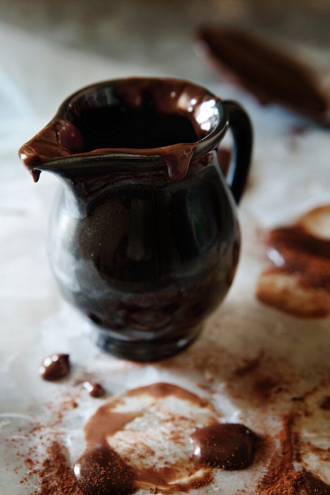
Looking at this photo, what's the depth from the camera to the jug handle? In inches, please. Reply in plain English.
Depth: 13.6 inches.
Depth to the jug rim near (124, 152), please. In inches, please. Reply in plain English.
I'd estimate 10.8 inches.
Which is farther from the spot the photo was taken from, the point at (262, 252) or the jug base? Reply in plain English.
The point at (262, 252) is the farther one.
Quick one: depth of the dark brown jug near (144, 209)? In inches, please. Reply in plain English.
I'd estimate 11.6 inches.
